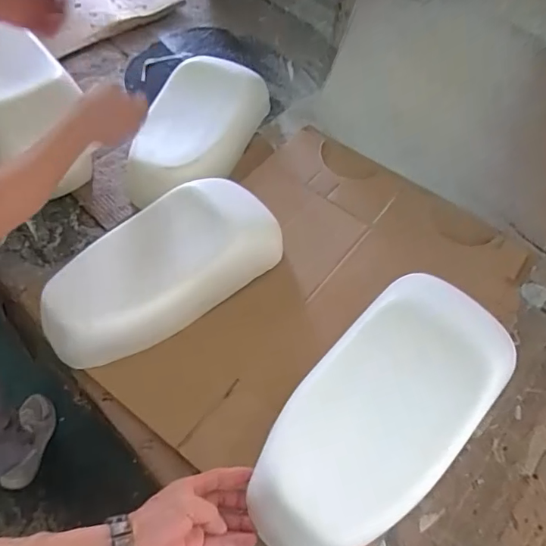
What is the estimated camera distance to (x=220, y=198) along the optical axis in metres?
0.735

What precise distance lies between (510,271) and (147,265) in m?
0.587

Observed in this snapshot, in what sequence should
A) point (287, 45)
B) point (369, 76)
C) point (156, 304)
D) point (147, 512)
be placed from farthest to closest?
point (287, 45) → point (369, 76) → point (156, 304) → point (147, 512)

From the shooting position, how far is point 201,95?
0.899 meters

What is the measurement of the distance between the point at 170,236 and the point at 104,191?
268 mm

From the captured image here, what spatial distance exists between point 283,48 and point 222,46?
0.470 ft

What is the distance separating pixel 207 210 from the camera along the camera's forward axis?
0.723 meters

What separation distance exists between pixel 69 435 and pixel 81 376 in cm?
80.0

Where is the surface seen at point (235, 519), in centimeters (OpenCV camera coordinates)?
(-4.1, 27.1, 53.0)

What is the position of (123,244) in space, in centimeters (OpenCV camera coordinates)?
(-21.7, -4.1, 70.7)

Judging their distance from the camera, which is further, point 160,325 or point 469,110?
point 469,110

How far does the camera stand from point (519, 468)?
68.0 cm

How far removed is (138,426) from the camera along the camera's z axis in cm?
65.3

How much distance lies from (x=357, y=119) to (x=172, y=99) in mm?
385

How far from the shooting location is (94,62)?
104.6cm

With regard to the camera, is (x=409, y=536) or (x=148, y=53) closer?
(x=409, y=536)

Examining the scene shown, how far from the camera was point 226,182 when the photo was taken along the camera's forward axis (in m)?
0.770

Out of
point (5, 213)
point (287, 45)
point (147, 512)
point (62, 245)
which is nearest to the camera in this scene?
point (147, 512)

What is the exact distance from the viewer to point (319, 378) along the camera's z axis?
53.7 centimetres

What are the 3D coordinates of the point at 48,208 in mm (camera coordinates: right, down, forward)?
(-390, -112, 849)

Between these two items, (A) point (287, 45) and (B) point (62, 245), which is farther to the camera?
(A) point (287, 45)

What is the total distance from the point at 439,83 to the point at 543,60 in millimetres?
203

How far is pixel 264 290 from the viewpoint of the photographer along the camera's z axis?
747mm
